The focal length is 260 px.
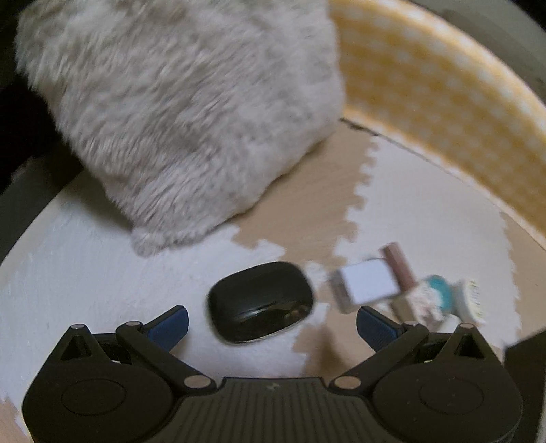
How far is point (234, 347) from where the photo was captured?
181 millimetres

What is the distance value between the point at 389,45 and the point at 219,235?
0.34 m

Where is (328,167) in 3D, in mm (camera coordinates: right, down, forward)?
(72, -103, 306)

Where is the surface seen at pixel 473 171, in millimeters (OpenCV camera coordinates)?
(356, -136, 331)

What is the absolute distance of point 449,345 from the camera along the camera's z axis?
0.228 feet

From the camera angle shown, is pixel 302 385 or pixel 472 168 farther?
pixel 472 168

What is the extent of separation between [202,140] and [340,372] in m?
0.20

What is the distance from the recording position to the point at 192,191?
7.35 inches

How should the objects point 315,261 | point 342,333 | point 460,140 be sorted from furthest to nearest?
point 460,140 > point 315,261 > point 342,333

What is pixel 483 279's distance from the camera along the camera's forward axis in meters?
0.24

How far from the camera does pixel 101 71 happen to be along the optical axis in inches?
3.85

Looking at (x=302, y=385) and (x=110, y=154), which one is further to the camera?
(x=110, y=154)

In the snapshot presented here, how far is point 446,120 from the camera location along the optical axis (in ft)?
0.95

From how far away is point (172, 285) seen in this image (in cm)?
20.0

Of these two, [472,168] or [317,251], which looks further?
[472,168]

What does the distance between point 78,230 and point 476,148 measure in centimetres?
56.3

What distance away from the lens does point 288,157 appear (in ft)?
0.76

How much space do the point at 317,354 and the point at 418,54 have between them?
38.4 cm

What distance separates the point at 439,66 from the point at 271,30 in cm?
25.2

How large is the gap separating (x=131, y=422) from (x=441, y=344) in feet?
0.35

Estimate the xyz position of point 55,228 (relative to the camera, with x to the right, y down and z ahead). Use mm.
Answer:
(-247, -23, 212)

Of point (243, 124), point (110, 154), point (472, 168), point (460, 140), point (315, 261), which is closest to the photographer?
point (110, 154)

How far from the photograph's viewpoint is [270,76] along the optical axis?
168mm
